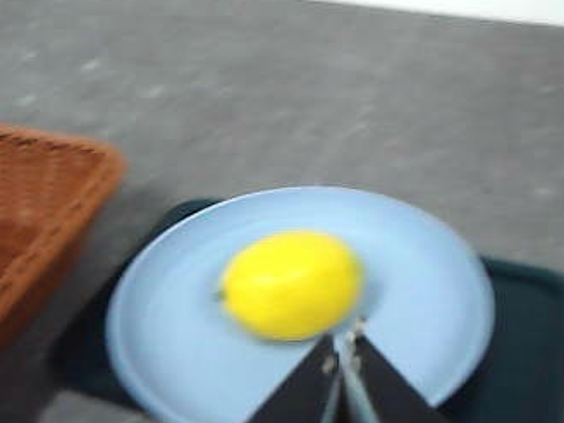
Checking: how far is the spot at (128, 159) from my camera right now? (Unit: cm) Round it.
58cm
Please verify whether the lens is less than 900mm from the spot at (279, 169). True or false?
true
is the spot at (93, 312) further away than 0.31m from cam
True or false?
true
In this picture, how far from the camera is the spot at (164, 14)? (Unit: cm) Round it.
78cm
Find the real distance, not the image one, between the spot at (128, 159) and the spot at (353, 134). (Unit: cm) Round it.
17cm
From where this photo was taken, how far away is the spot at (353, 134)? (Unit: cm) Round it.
59cm
